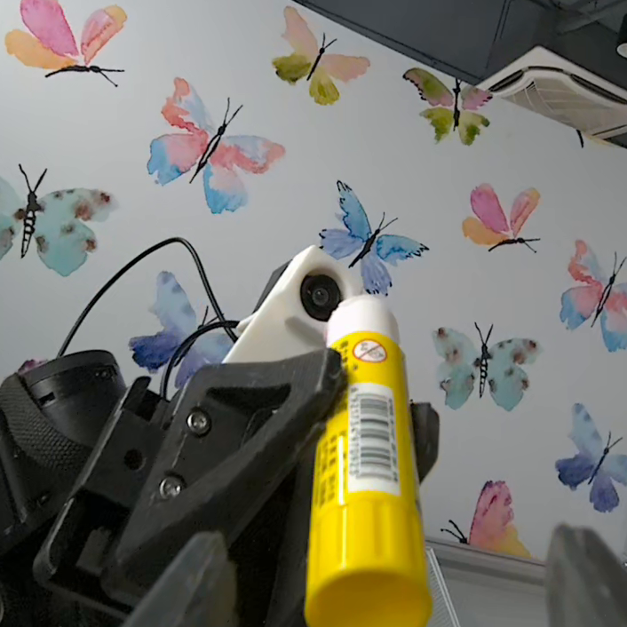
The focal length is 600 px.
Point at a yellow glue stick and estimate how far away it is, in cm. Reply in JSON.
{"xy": [369, 601], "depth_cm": 11.5}
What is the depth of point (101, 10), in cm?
65.0
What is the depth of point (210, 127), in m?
0.691
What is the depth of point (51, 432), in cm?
23.2
